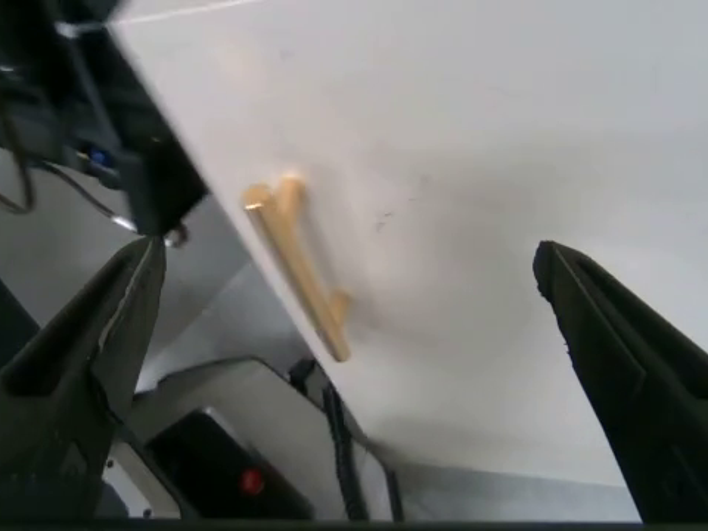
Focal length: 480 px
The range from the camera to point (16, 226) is 68.2 centimetres.
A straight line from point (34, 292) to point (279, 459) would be 49.0 centimetres long.
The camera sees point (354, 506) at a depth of 57.7 centimetres.
